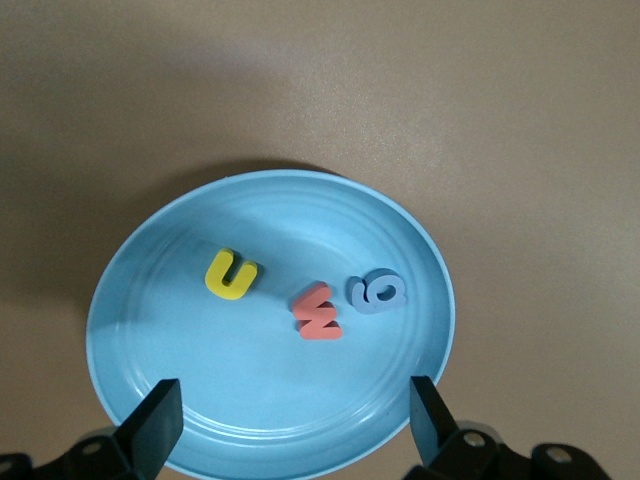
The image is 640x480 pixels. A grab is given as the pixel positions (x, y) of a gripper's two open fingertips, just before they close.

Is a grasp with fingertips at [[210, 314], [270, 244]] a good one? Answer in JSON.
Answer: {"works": true}

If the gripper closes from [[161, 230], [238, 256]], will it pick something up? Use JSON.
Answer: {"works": false, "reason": "blocked"}

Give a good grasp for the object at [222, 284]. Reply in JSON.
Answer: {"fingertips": [[193, 259], [264, 287]]}

